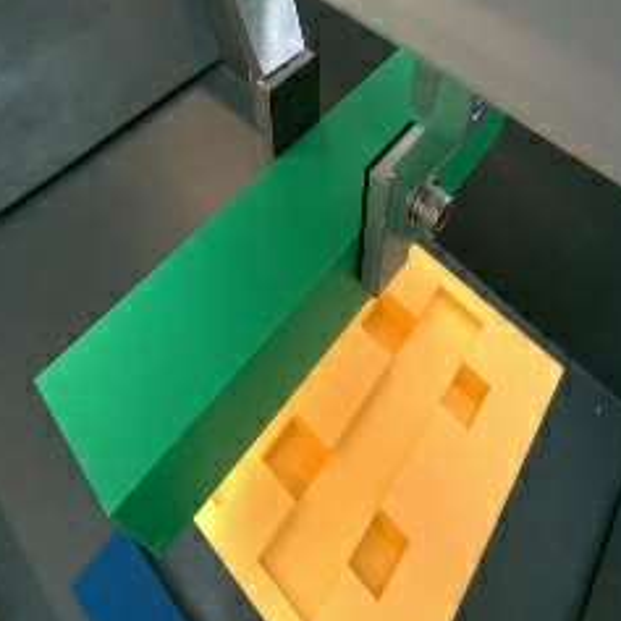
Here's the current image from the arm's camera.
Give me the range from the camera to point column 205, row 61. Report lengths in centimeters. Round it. 51 centimeters
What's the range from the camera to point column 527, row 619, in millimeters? 274 millimeters
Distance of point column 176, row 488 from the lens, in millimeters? 102 millimeters
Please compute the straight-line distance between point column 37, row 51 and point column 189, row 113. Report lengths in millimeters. 152 millimeters
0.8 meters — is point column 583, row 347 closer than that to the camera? Yes
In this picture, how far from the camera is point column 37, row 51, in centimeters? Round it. 41 centimeters
